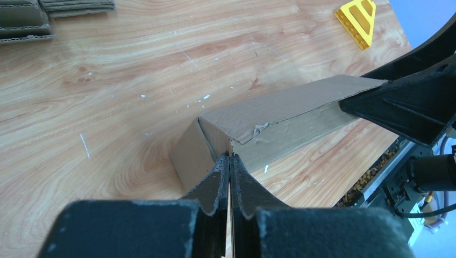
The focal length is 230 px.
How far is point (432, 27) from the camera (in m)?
0.561
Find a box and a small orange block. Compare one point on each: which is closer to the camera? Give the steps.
Box: pixel (260, 128), depth ≈ 14.7 cm
Small orange block: pixel (355, 14), depth ≈ 46.3 cm
Depths: 14.7 < 46.3
Closer: box
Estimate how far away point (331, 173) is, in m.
0.340
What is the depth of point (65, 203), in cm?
18.9
